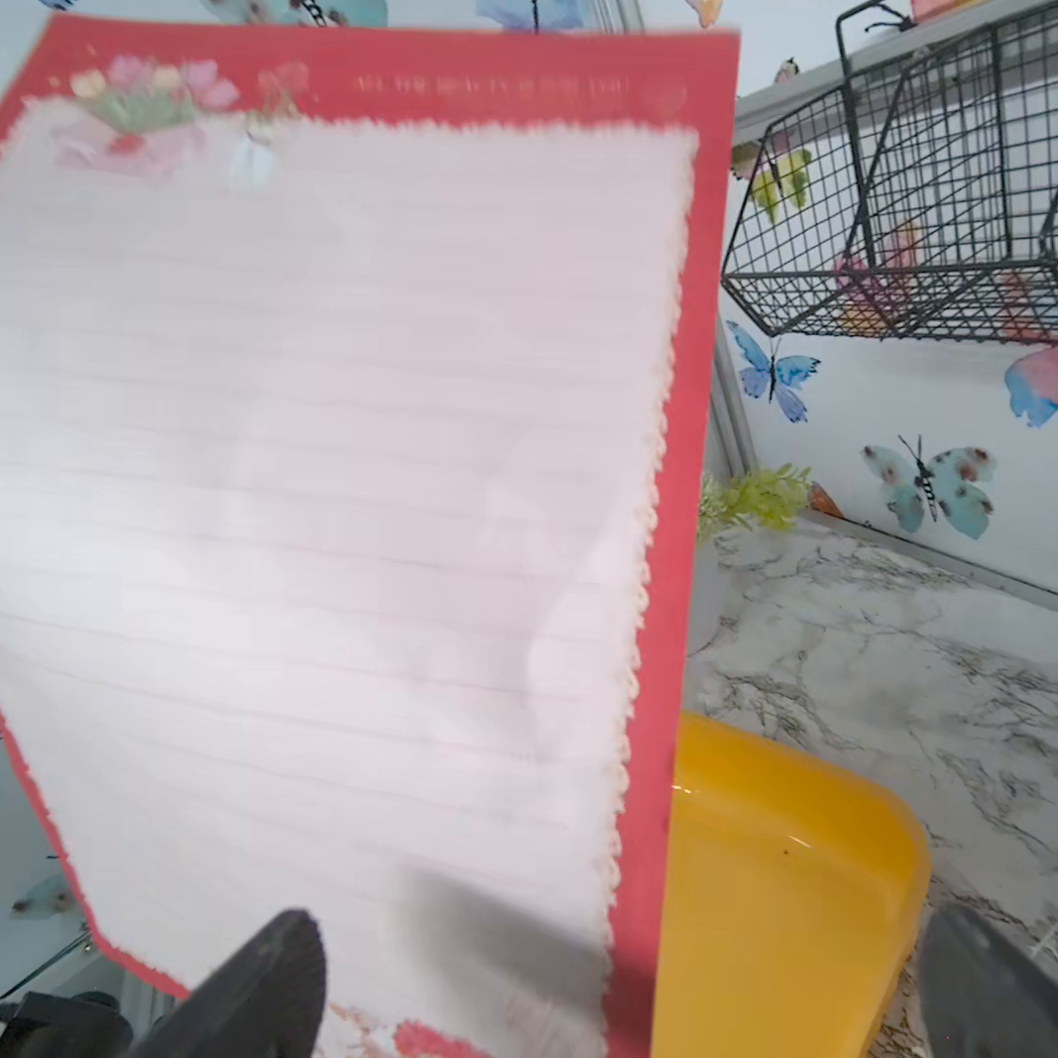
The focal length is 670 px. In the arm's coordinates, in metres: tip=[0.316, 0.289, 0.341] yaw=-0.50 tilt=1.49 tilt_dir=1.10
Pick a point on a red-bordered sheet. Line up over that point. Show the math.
Red-bordered sheet: at (286, 84)
Spot straight below the gripper: (640, 1007)
Offset right in the picture: about -0.023 m
Offset up in the picture: about 0.090 m
Picture right, in the arm's axes = (cos(yaw), sin(yaw)) = (cos(-0.50), sin(-0.50)) = (0.878, -0.479)
Picture up, in the arm's axes = (-sin(yaw), cos(yaw)) = (0.479, 0.878)
Move = offset right * picture right + offset up * picture up = -0.023 * (0.878, -0.479) + 0.090 * (0.479, 0.878) = (0.023, 0.090) m
Goal = tip + move = (0.316, 0.289) + (0.023, 0.090) = (0.339, 0.379) m
Length of the move = sqrt(0.023^2 + 0.090^2) = 0.093 m
Lined up before moving (within 0.02 m)? 0.093 >= 0.02, so no
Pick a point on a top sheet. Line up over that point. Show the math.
Top sheet: at (279, 403)
Spot straight below the gripper: (640, 1007)
Offset right in the picture: about -0.029 m
Offset up in the picture: about 0.047 m
Picture right, in the arm's axes = (cos(yaw), sin(yaw)) = (cos(-0.50), sin(-0.50)) = (0.878, -0.479)
Picture up, in the arm's axes = (-sin(yaw), cos(yaw)) = (0.479, 0.878)
Move = offset right * picture right + offset up * picture up = -0.029 * (0.878, -0.479) + 0.047 * (0.479, 0.878) = (-0.003, 0.055) m
Goal = tip + move = (0.316, 0.289) + (-0.003, 0.055) = (0.313, 0.344) m
Length of the move = sqrt((-0.003)^2 + 0.055^2) = 0.055 m
Lined up before moving (within 0.02 m)? 0.055 >= 0.02, so no
